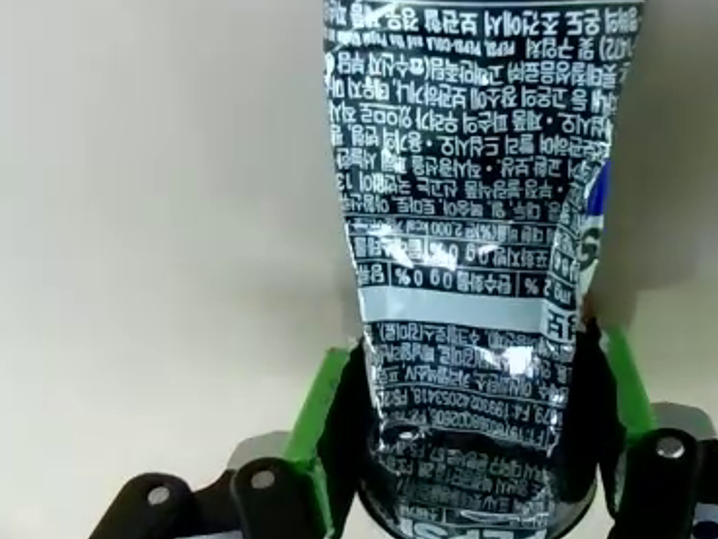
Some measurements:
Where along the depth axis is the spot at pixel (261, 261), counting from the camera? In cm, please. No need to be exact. 17 centimeters.
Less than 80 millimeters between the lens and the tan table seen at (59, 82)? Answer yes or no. No.
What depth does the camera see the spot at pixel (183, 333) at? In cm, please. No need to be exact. 19 centimeters.
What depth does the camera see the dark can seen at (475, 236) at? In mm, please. 105 millimeters.
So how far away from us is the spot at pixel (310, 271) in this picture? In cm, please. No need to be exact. 17 centimeters.
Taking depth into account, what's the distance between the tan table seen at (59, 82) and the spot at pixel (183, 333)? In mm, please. 74 millimeters.
